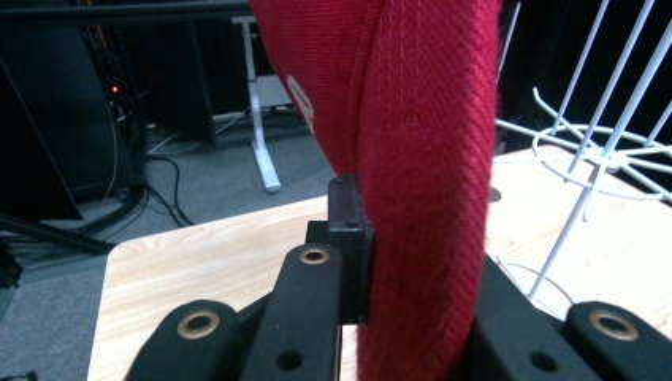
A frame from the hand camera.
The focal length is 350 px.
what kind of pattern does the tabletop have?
light wood grain
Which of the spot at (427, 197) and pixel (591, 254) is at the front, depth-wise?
The spot at (427, 197).
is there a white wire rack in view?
yes, there's a white wire rack on the right.
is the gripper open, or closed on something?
it's closed on some red fabric.
